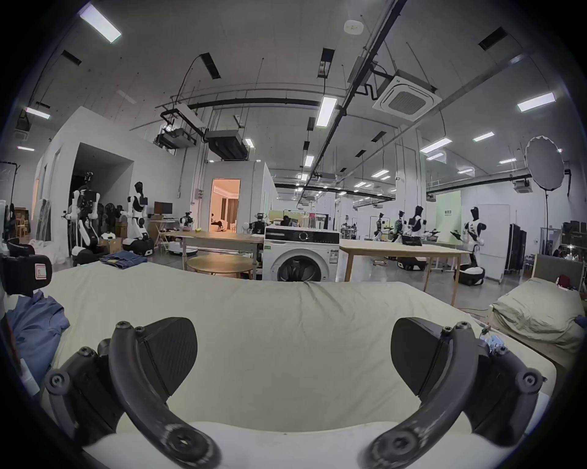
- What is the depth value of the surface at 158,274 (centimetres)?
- 73.3 centimetres
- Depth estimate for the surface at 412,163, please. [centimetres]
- 539.6 centimetres
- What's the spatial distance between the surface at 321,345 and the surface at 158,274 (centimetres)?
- 86.5 centimetres
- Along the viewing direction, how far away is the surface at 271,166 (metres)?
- 8.268 metres
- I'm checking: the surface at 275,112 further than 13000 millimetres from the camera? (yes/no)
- no
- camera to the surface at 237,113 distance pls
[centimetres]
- 563.3 centimetres
